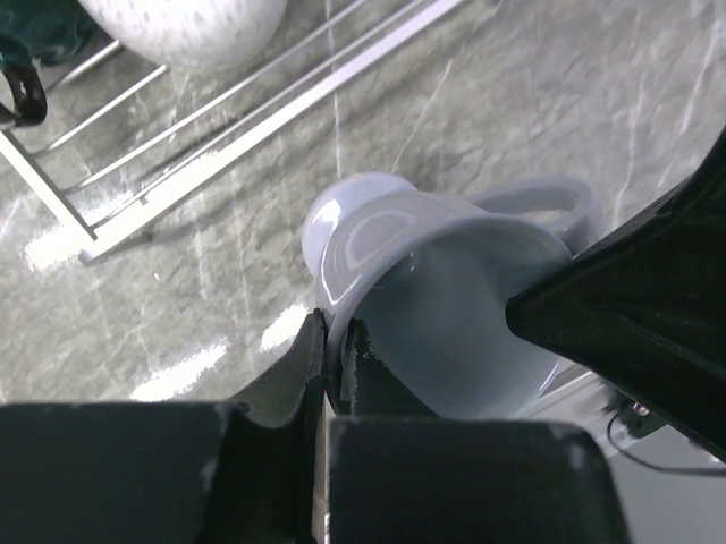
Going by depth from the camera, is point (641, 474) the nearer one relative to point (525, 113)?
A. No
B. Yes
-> A.
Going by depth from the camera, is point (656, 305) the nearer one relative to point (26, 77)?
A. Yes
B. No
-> A.
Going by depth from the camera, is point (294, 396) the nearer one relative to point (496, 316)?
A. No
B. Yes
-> B.
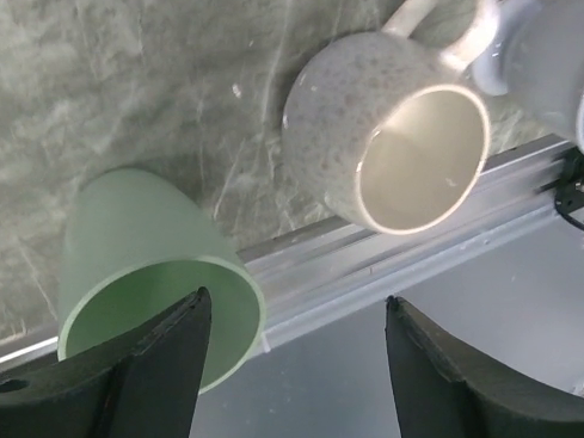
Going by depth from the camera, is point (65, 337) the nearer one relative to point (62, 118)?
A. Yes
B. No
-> A.
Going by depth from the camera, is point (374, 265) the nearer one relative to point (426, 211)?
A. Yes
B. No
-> B.
